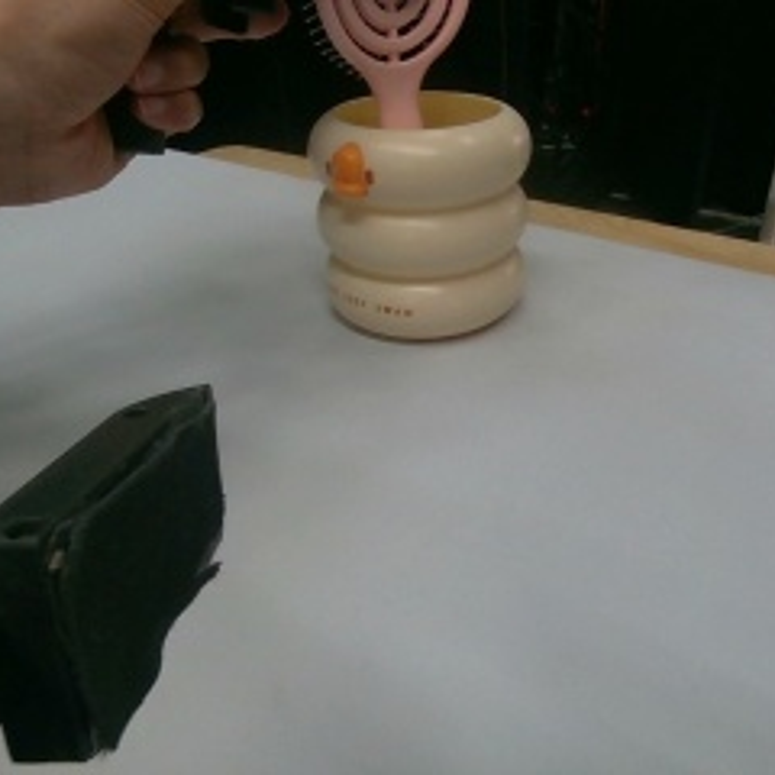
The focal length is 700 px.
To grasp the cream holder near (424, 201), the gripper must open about 10 centimeters.
